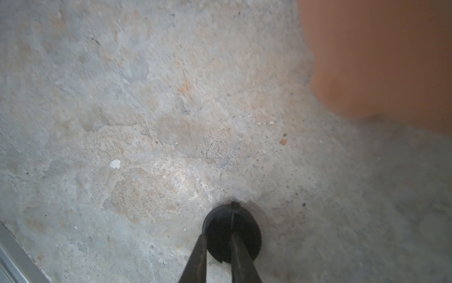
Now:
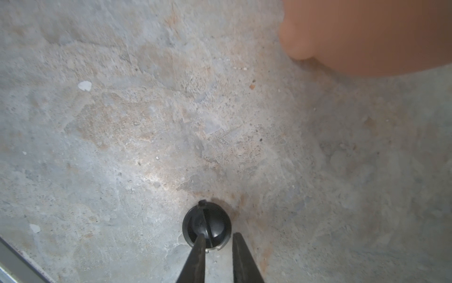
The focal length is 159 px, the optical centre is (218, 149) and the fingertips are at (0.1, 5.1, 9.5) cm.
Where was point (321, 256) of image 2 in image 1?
out of view
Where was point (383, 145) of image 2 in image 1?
out of view
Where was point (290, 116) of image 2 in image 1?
[341, 171]
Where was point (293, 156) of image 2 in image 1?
[355, 224]
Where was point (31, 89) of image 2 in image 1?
[76, 172]
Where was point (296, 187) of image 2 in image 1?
[366, 265]
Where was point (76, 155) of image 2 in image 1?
[114, 228]
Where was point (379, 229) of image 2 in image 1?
out of view
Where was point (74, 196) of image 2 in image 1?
[115, 267]
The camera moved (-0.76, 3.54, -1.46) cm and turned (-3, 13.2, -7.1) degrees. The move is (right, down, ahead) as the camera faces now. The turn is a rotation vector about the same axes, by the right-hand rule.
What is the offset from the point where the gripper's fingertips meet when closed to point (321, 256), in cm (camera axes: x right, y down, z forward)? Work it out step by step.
In image 1: out of view, so can't triangulate
Depth by eye ≈ 12.3 cm
Right of the camera ≈ 8.0 cm
Down from the camera ≈ 7.7 cm
Offset = (right, down, depth) − fingertips = (8.0, 7.7, 12.3) − (0.1, 5.1, 9.5) = (7.9, 2.6, 2.8) cm
Would the fingertips close on that exact spot? no
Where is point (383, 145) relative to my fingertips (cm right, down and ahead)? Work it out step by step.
In image 1: out of view, so can't triangulate
Depth by eye ≈ 11.5 cm
Right of the camera = (x − centre x) × depth ÷ focal length = (383 − 218) × 11.5 ÷ 159 = 11.9 cm
Down from the camera = (y − centre y) × depth ÷ focal length = (145 − 149) × 11.5 ÷ 159 = -0.3 cm
Offset = (right, down, depth) − fingertips = (11.9, -0.3, 11.5) − (0.1, 5.1, 9.5) = (11.8, -5.4, 2.0) cm
Would the fingertips close on that exact spot? no
